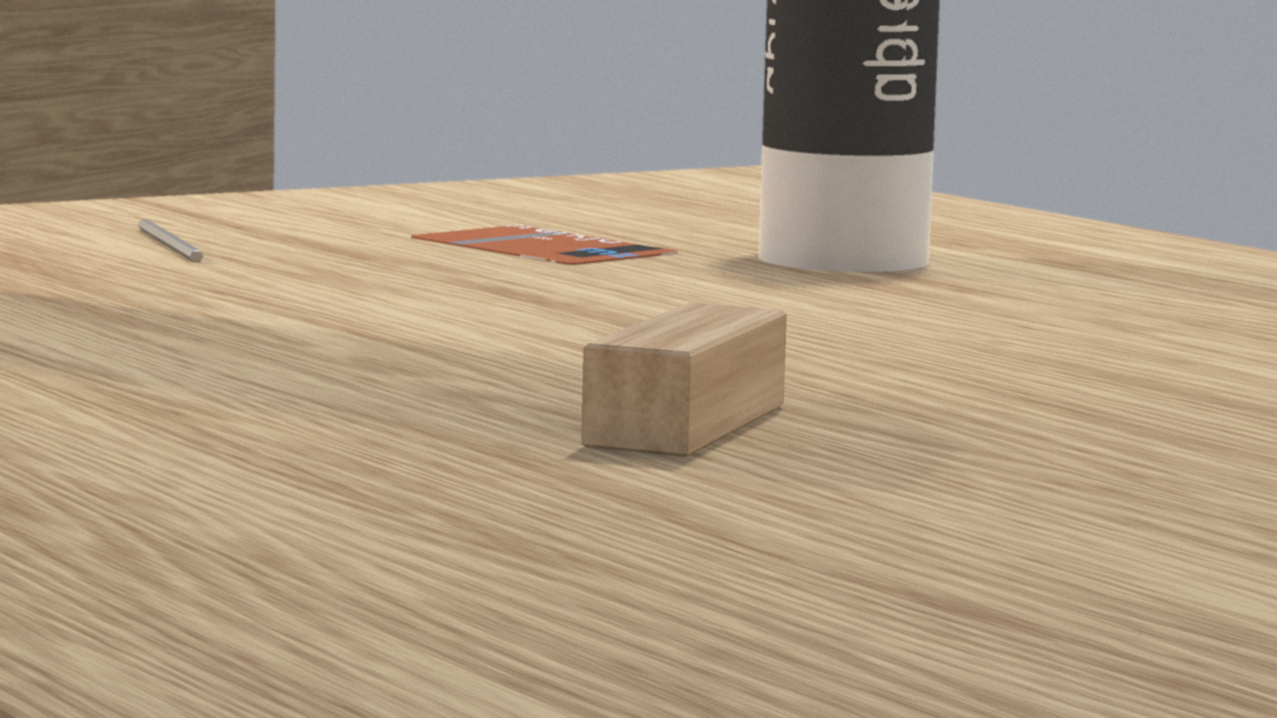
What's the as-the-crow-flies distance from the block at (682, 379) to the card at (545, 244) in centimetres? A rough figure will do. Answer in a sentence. The estimated distance from the card at (545, 244) to the block at (682, 379) is 38 centimetres.
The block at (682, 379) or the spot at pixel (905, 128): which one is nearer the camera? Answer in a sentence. Of the two, the block at (682, 379) and the spot at pixel (905, 128), the one nearest the camera is the block at (682, 379).
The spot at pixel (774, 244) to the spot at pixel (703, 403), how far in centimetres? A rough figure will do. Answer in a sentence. The direct distance between the spot at pixel (774, 244) and the spot at pixel (703, 403) works out to 34 centimetres.
